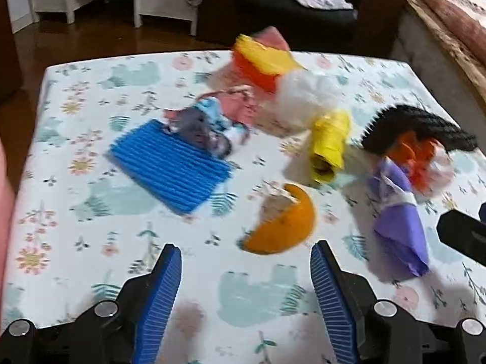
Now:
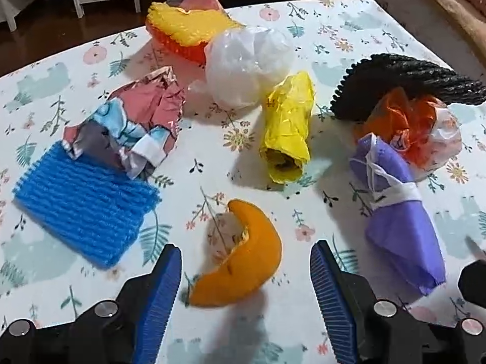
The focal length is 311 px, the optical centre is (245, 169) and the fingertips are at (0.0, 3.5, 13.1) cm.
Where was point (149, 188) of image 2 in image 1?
[226, 166]
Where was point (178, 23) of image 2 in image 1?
[259, 55]
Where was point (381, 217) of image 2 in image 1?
[386, 214]
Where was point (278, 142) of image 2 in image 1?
[323, 151]
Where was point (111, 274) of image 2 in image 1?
[186, 219]
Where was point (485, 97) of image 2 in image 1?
[478, 147]
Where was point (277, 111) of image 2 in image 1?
[324, 132]
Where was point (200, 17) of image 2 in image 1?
[274, 54]
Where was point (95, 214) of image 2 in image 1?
[181, 174]
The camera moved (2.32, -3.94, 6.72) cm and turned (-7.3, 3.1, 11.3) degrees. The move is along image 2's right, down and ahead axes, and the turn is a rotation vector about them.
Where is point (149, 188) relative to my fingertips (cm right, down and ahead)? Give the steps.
Match in image 1: (226, 166)
Lens distortion: small
With the camera's turn undone = (226, 166) rotated by (7.3, -3.1, -11.3) degrees = (205, 132)
Parallax in x = 205 - 149 = 56 px
Pixels from centre = 205 - 245 = -40 px
Depth = (focal length × move right - pixels from centre × move ahead) / parallax = (311 × 2.32 - (-40) × 6.72) / 56 = (721.52 - (-268.8)) / 56 = 990.32 / 56 = 17.7 cm
Right of the camera ≈ -5.7 cm
Down from the camera ≈ 1.1 cm
Offset = (right, down, depth) - fingertips = (-5.7, 1.1, 17.7) - (0.0, 3.5, 13.1) = (-5.7, -2.4, 4.6) cm
Between the fingers? no
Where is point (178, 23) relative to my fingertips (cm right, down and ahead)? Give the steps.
Match in image 1: (259, 55)
Lens distortion: too large to triangulate
Estimated depth ≈ 20.9 cm
Right of the camera ≈ -5.0 cm
Down from the camera ≈ -10.9 cm
Offset = (right, down, depth) - fingertips = (-5.0, -10.9, 20.9) - (0.0, 3.5, 13.1) = (-5.0, -14.4, 7.8) cm
Between the fingers? no
